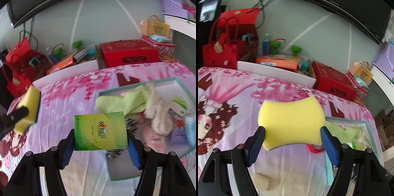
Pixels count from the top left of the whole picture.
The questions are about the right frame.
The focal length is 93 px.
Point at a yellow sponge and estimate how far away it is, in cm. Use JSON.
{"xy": [291, 123], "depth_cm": 11.4}
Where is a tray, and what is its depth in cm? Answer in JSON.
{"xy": [366, 125], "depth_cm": 35.3}
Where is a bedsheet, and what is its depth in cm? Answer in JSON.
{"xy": [232, 93], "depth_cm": 27.5}
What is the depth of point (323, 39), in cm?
53.1
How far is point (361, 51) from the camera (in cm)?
53.3
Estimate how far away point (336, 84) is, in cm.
51.2
